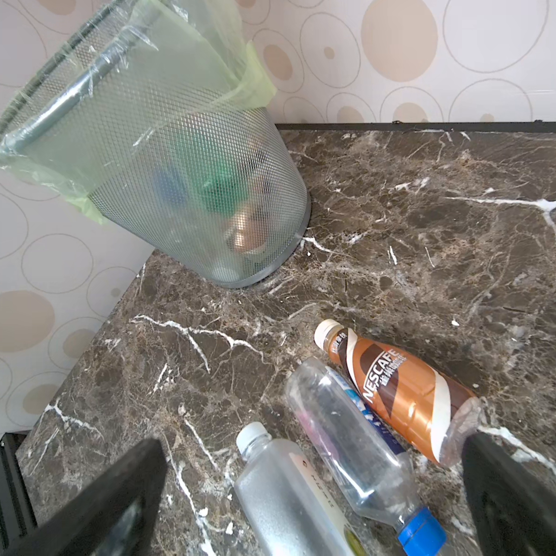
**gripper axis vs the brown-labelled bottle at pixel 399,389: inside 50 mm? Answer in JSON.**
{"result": false}

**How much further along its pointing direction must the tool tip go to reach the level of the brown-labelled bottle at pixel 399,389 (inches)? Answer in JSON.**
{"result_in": 4.7}

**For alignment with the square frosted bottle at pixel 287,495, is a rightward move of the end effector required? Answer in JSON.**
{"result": false}

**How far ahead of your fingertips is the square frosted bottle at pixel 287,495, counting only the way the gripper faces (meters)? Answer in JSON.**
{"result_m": 0.091}

